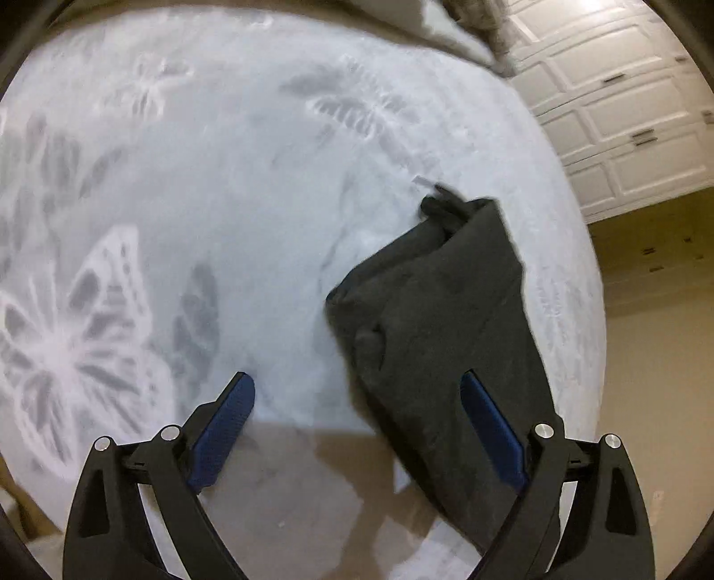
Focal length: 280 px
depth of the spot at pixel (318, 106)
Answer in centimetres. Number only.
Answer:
15.3
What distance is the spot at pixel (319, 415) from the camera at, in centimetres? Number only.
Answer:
11.7
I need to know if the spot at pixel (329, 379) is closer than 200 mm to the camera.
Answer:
Yes.
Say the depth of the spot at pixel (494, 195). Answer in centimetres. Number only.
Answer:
29.1
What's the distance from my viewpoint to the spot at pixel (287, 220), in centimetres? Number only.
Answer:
12.6
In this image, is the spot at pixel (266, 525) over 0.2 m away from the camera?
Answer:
No.
